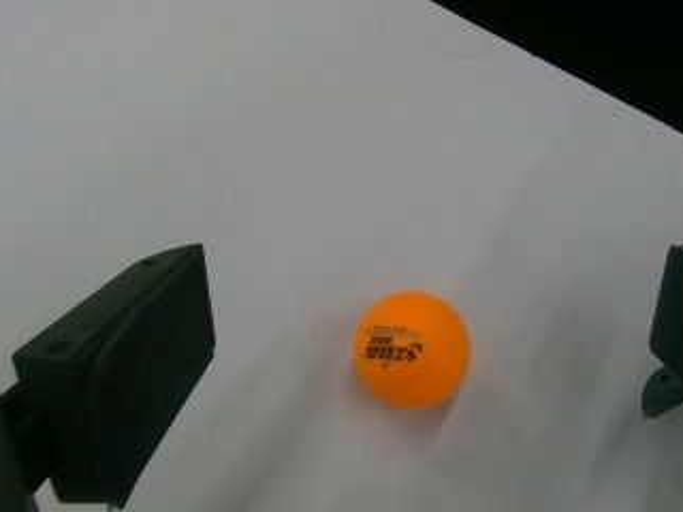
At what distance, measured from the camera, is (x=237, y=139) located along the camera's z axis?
22.5cm

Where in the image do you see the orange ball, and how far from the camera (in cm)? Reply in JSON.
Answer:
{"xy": [413, 348], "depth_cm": 14.2}

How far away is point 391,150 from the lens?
0.236 meters

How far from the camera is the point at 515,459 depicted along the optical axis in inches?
6.46

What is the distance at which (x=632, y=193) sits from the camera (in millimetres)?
245

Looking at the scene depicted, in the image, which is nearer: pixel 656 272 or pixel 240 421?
pixel 240 421

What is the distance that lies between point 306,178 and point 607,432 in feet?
0.549

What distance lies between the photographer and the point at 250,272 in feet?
0.624

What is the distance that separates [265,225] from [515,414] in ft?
0.418

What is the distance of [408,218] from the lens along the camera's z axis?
0.215 metres

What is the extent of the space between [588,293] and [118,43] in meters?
0.267

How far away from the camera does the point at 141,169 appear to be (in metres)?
0.209

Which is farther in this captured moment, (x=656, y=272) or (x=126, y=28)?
(x=126, y=28)

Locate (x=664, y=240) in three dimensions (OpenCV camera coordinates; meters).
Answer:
(0.171, -0.009, 0.230)

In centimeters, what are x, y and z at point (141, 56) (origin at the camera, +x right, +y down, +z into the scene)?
(-10.2, -10.3, 24.7)

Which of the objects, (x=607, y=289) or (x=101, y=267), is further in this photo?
(x=607, y=289)

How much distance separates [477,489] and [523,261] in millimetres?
103

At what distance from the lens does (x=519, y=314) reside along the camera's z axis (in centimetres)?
19.6
